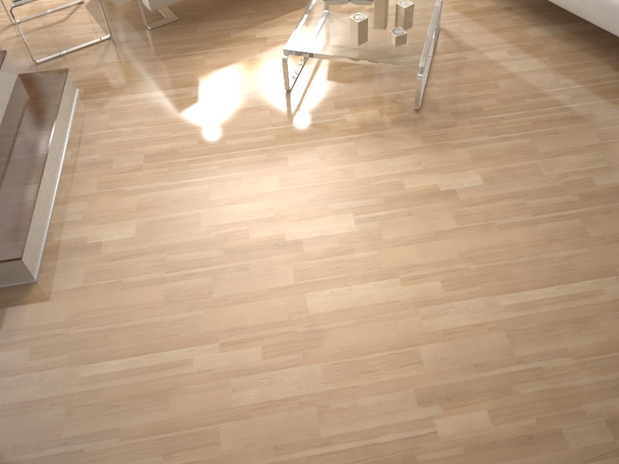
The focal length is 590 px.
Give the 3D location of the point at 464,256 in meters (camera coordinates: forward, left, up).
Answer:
(2.32, -0.60, -0.09)

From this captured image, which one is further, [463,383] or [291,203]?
[291,203]

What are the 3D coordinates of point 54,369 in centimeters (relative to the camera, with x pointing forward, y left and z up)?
(213, 88, -47)

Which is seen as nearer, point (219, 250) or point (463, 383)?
point (463, 383)

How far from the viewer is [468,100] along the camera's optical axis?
288 cm

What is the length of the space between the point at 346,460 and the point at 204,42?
2400mm

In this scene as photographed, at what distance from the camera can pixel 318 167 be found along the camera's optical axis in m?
2.65

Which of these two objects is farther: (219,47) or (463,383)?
(219,47)

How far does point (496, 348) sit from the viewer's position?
208cm

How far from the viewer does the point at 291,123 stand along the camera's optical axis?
284 cm

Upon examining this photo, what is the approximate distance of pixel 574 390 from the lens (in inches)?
77.9

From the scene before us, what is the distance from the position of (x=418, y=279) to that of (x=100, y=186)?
1.45 metres

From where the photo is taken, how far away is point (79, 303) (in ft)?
7.48

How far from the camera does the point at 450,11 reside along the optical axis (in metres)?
3.40

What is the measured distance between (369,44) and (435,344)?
1494 millimetres

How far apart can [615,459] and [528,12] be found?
252cm

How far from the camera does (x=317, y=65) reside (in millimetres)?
3122

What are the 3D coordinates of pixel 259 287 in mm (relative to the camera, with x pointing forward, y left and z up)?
(2280, 190, -207)

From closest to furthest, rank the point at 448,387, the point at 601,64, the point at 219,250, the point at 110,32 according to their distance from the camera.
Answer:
the point at 448,387
the point at 219,250
the point at 601,64
the point at 110,32

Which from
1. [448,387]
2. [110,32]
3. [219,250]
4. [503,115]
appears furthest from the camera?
[110,32]

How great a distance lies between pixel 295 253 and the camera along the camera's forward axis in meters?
2.36

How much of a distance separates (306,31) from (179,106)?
761 millimetres

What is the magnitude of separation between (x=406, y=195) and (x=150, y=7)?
72.4 inches
